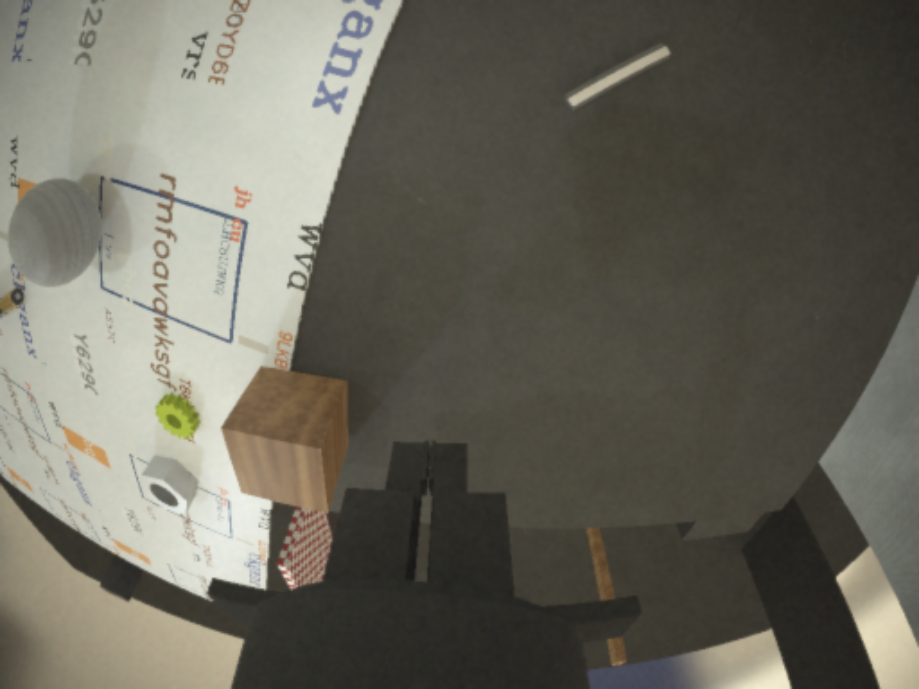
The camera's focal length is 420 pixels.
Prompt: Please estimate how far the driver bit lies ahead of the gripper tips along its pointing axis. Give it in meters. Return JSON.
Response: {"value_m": 0.018}

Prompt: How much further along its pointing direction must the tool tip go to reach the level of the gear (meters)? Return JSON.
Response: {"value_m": 0.020}

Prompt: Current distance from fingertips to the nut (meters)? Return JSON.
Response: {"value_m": 0.163}

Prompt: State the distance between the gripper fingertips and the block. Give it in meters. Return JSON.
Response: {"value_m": 0.050}

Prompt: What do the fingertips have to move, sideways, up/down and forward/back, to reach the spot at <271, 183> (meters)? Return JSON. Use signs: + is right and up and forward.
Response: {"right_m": -0.051, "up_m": 0.091, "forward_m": 0.023}

